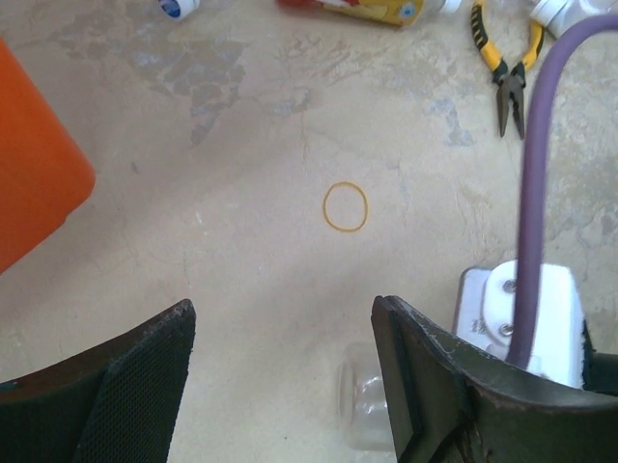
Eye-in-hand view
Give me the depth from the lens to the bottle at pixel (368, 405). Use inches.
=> 13in
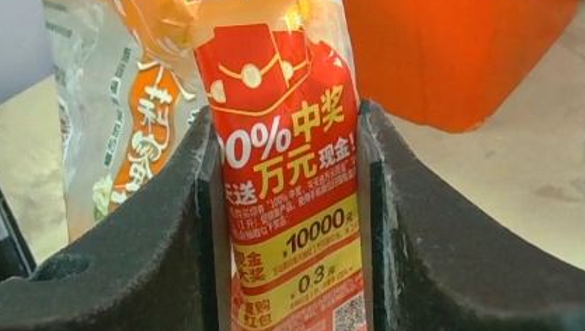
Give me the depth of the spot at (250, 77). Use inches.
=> 5in
